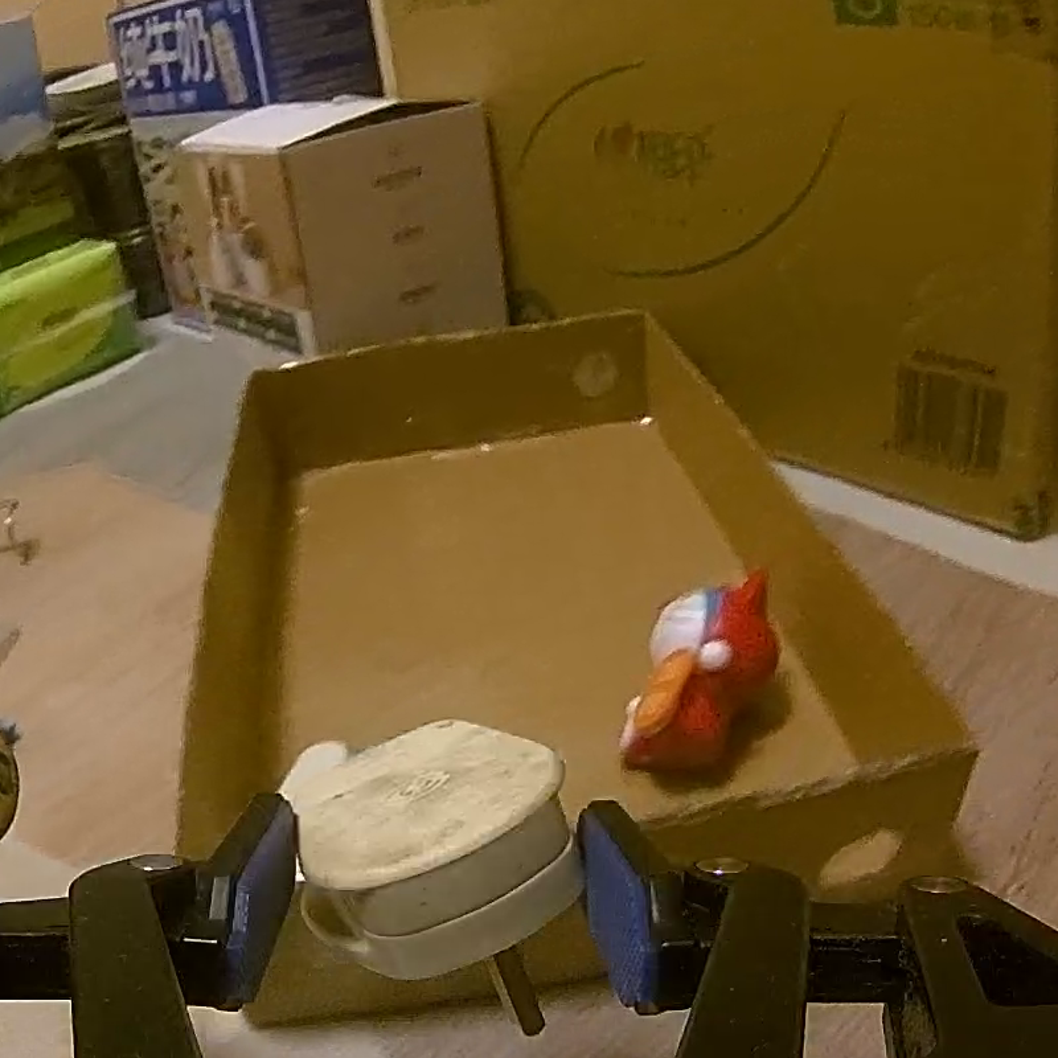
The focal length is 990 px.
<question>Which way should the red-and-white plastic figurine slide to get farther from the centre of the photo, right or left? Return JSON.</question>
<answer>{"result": "right"}</answer>
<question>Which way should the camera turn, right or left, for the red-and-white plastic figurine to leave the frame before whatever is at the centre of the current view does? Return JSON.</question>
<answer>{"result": "left"}</answer>
